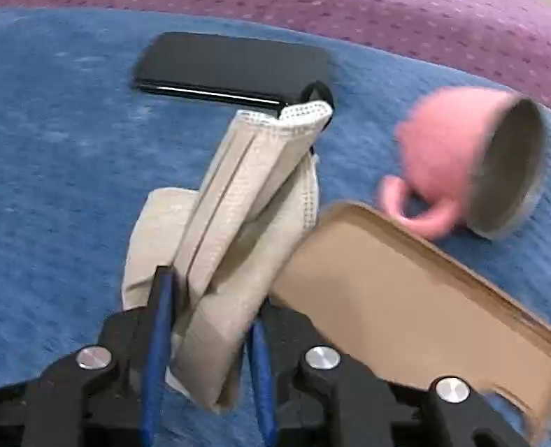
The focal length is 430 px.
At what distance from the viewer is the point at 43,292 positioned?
0.171 metres

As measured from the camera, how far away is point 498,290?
0.182 metres

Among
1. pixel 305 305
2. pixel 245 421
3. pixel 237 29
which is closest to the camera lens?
pixel 245 421

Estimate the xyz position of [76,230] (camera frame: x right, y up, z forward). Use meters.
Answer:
(-0.099, -0.005, 0.201)

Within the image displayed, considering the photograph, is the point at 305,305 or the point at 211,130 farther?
the point at 211,130

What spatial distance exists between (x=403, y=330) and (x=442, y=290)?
1.21 inches

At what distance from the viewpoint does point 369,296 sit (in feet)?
0.620

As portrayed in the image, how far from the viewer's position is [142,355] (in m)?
0.080

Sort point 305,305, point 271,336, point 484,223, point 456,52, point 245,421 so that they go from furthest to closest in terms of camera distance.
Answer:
point 456,52 > point 484,223 > point 305,305 > point 245,421 > point 271,336

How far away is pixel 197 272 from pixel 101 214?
127mm

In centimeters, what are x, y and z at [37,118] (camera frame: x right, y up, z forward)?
(-17.3, 7.4, 27.4)

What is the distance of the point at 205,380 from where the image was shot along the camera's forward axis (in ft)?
0.363

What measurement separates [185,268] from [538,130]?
212mm

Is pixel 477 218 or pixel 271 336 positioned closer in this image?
pixel 271 336

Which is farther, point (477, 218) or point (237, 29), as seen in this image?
point (237, 29)

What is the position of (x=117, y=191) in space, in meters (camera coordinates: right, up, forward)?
(-0.087, 0.017, 0.227)

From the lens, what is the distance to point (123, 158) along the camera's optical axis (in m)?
0.248

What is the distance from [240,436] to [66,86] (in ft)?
0.962

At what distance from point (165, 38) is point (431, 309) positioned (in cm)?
29.8

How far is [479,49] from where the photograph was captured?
785 mm

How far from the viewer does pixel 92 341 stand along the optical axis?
0.519 ft

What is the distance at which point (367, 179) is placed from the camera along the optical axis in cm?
25.5

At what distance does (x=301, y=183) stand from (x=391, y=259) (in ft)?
0.380
